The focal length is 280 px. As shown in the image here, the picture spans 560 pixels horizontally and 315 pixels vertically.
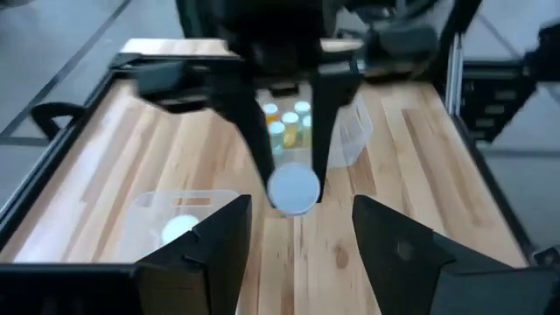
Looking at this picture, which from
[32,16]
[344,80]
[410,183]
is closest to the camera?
[344,80]

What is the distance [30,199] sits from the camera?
17.17 inches

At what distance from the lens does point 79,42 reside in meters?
2.419

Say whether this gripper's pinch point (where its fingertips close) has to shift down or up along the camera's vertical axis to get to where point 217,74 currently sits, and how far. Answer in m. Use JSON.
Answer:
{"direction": "up", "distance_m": 0.068}

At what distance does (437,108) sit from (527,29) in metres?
2.866

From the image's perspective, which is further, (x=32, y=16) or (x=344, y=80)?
(x=32, y=16)

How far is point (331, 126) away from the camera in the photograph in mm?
176

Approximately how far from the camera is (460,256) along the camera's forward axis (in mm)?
62

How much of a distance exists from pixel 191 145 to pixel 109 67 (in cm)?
32.1

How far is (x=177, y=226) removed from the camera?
0.338m

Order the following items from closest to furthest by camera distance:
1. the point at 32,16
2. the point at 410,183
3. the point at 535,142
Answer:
the point at 410,183, the point at 535,142, the point at 32,16

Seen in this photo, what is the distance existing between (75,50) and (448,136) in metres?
2.856

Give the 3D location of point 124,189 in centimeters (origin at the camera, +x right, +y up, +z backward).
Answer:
(-25.4, -4.8, -45.6)

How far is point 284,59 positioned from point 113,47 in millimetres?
2771

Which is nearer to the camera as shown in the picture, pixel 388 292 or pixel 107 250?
pixel 388 292

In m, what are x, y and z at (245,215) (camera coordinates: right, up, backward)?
(-0.011, -0.017, -0.087)

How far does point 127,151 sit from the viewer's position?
0.507 metres

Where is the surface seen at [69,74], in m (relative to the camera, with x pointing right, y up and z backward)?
(-1.602, 0.641, -2.116)

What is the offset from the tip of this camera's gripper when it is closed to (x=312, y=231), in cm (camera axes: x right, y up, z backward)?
(3.5, -8.4, -29.9)

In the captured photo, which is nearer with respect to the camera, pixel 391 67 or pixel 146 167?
pixel 391 67

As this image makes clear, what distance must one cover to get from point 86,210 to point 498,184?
2.153 feet

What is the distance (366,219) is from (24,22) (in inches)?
148.94

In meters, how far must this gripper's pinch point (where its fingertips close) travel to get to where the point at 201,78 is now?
0.105

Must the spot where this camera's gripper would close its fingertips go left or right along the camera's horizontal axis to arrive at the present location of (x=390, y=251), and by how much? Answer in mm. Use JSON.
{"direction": "right", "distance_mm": 20}

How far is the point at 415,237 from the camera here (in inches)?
2.81

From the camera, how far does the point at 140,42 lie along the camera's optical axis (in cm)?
73.2

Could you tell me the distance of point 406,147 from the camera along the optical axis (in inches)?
20.20
